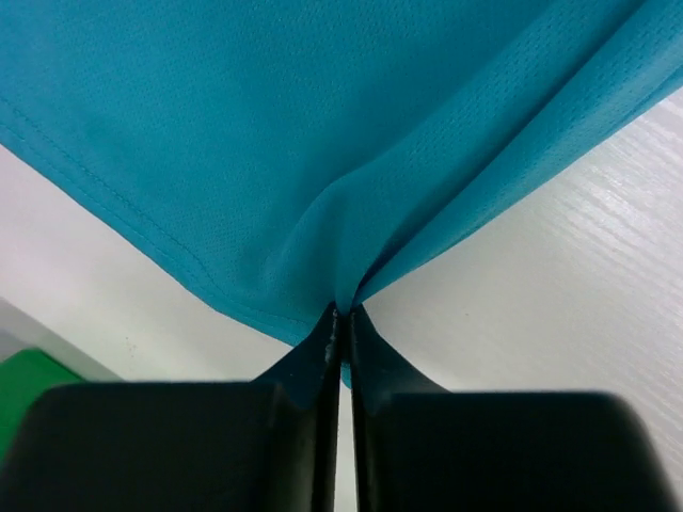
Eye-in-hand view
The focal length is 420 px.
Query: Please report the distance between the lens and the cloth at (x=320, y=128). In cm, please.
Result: 12.4
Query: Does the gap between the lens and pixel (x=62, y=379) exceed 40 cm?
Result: No
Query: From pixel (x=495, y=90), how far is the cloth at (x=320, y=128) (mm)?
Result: 50
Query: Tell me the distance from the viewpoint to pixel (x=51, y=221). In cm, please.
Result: 18.1
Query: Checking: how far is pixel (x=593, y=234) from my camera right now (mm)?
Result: 113
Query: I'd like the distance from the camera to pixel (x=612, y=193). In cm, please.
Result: 10.7
